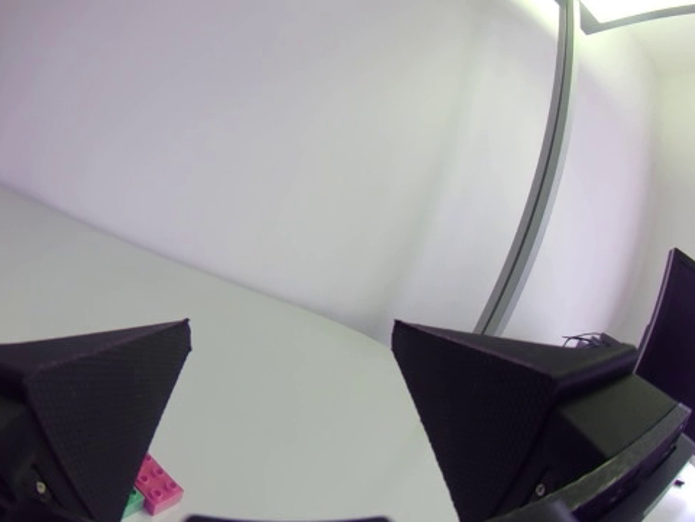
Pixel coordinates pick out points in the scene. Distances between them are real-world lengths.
1. I'm wondering how far the spot at (245, 286) is from the spot at (520, 170). Answer in a sentence.
The straight-line distance between the spot at (520, 170) and the spot at (245, 286) is 34.2 inches.
2. how much farther is the spot at (520, 170) compared to the spot at (109, 77)
Answer in a sentence.
From the camera, the spot at (520, 170) is more distant than the spot at (109, 77) by 13.5 inches.
3. Camera-to-spot at (553, 308) range? Answer in a sentence.
From the viewpoint of this photo, the spot at (553, 308) is 42.7 inches away.
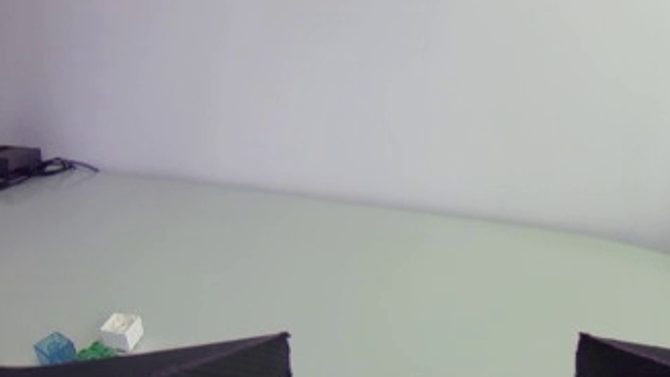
4. I'm wondering how far the spot at (582, 126) is from the spot at (91, 294). Answer in a sentence.
The straight-line distance between the spot at (91, 294) and the spot at (582, 126) is 29.1 inches.
5. how much farther is the spot at (76, 123) compared to the spot at (582, 126)
Answer in a sentence.
From the camera, the spot at (76, 123) is more distant than the spot at (582, 126) by 14.1 inches.
6. Camera-to-spot at (552, 52) range? Answer in a sentence.
From the viewpoint of this photo, the spot at (552, 52) is 25.7 inches away.
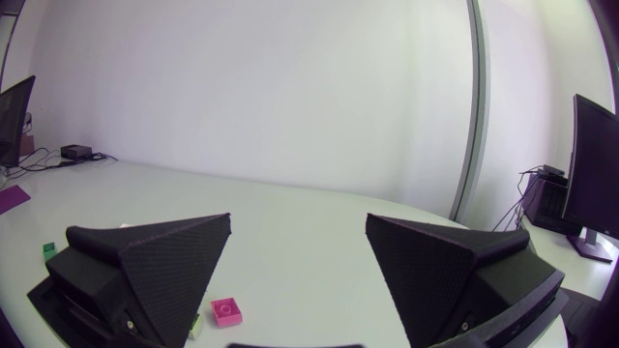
7. I'm wondering how far the spot at (461, 308) is from the spot at (178, 192). Answer in a sentence.
The straight-line distance between the spot at (178, 192) and the spot at (461, 308) is 27.1 inches.
8. how much farther is the spot at (267, 194) compared to the spot at (250, 258)
Answer in a sentence.
From the camera, the spot at (267, 194) is more distant than the spot at (250, 258) by 13.0 inches.
9. Camera-to-spot at (178, 192) range? Answer in a sentence.
From the viewpoint of this photo, the spot at (178, 192) is 23.1 inches away.
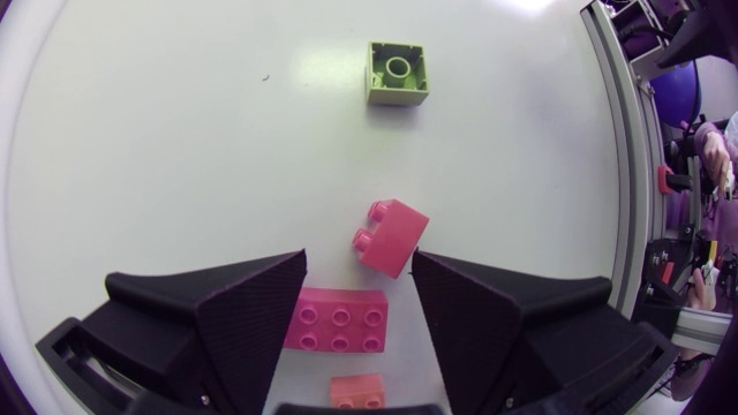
10. I'm wondering how far the spot at (338, 83) is from the spot at (434, 67). Answer in a sentence.
The straight-line distance between the spot at (434, 67) and the spot at (338, 83) is 2.5 inches.
11. Camera-to-spot at (473, 126) range? Answer in a sentence.
From the viewpoint of this photo, the spot at (473, 126) is 5.9 inches away.
